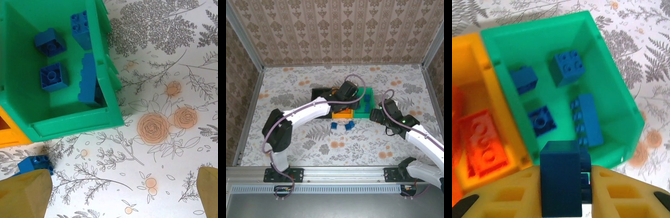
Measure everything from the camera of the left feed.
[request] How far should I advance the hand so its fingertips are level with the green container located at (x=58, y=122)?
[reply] roughly 0.109 meters
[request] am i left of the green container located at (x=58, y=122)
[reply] no
